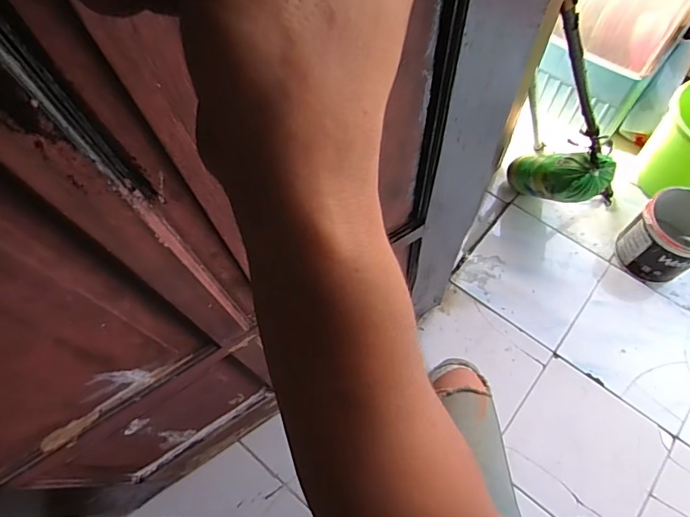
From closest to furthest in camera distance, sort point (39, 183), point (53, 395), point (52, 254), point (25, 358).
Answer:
point (39, 183) < point (52, 254) < point (25, 358) < point (53, 395)

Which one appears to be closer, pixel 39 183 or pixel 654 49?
pixel 39 183

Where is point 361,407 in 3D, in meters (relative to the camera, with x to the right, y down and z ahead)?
(0.006, 0.055, 0.165)

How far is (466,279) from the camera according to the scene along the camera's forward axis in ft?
3.61

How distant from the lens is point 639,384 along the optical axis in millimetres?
976

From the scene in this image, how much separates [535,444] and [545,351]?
206mm

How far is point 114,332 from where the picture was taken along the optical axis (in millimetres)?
423

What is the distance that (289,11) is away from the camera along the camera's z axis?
3.91 inches

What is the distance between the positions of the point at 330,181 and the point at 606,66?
1.37m

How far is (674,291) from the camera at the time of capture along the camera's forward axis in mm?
1098

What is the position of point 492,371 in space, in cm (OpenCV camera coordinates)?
(34.0, 25.8, 101.4)

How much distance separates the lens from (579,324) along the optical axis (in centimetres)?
105.0

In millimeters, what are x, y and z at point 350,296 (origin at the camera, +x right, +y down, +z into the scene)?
(2, 11, 135)

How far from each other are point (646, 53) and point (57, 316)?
4.557 ft

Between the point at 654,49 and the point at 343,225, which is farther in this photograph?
the point at 654,49

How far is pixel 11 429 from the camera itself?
0.46 metres

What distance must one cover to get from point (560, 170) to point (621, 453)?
0.62 meters

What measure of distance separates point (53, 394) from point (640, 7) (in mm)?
1423

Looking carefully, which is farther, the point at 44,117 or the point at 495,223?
the point at 495,223

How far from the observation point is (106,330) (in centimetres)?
41.5

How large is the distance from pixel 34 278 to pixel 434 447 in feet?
0.95

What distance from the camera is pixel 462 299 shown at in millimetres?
1084

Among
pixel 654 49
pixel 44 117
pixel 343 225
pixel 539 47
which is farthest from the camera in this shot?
pixel 654 49
